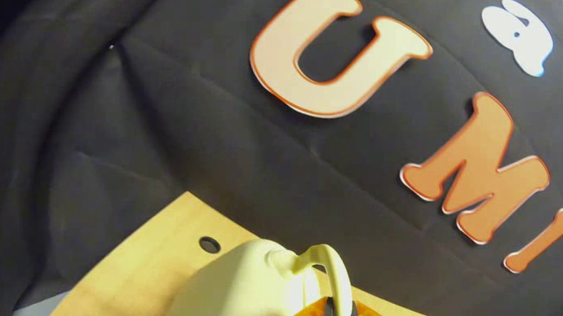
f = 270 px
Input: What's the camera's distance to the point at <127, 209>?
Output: 71.9 centimeters
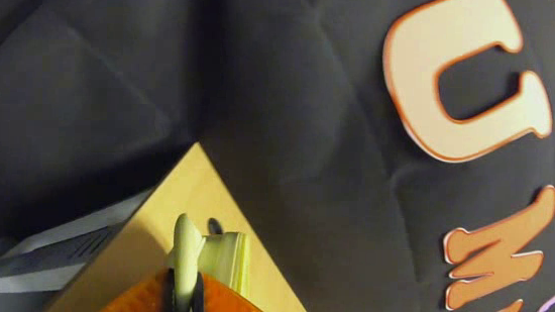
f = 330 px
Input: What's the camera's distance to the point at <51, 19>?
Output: 39.8 centimeters
